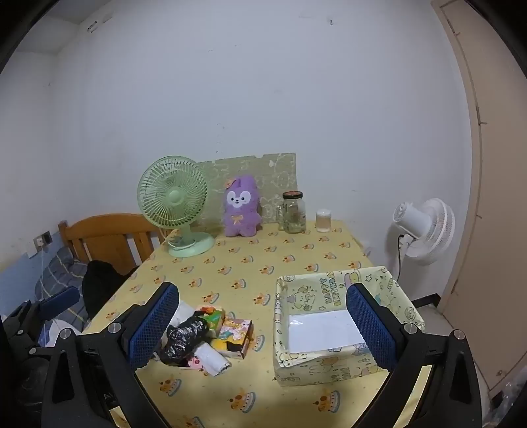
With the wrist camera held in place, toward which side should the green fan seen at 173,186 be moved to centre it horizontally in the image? Right.
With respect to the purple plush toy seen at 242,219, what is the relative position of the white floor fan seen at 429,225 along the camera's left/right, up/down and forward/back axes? 71.2 cm right, then 2.0 cm down, then 11.6 cm back.
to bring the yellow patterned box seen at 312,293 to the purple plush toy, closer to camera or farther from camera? Farther.
